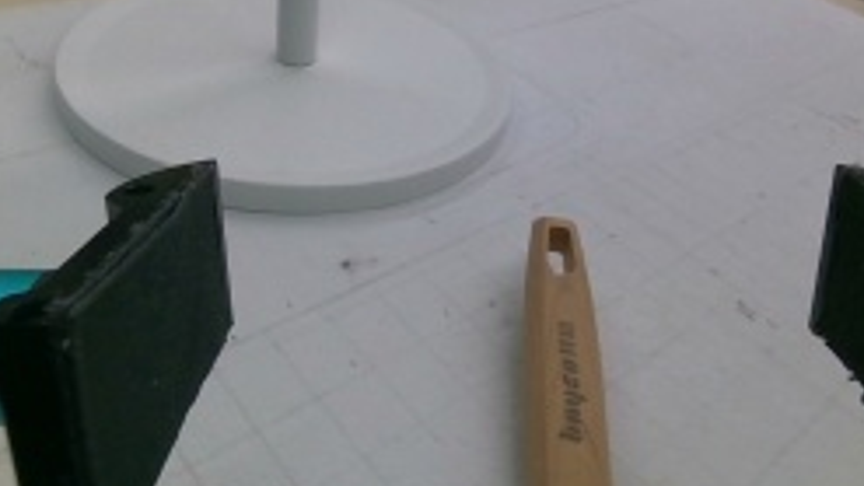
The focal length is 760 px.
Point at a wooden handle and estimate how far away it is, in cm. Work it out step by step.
Location: (568, 463)
Edge pixels: (529, 401), (603, 397)
Size in pixels = √((603 - 529)² + (401 - 397)²) = 74 px
Physical size ≈ 2.0 cm
Distance = focal length × physical size / size in pixels = 760 × 2.0 / 74 = 20.5 cm
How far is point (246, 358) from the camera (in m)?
0.230
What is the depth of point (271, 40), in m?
0.377
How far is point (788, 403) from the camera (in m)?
0.246
